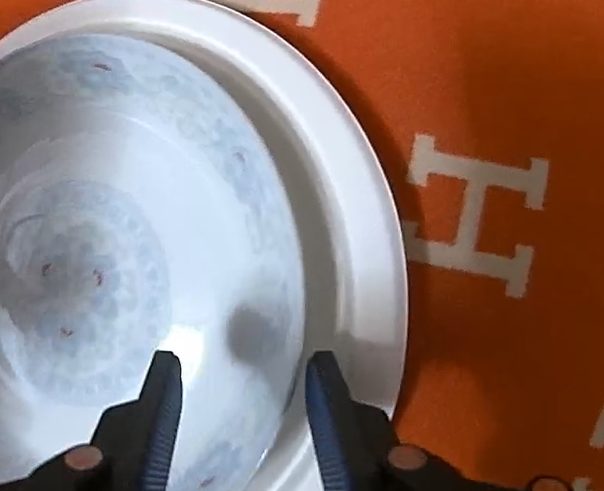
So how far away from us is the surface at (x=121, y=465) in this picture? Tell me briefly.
Around 74 mm.
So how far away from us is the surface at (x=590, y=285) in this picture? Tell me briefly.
That's 136 mm.
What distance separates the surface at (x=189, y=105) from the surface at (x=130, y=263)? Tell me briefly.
About 56 mm apart.
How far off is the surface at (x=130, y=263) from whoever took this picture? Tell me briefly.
Roughly 156 mm from the viewpoint.
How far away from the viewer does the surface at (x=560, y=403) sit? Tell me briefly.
That's 136 mm.
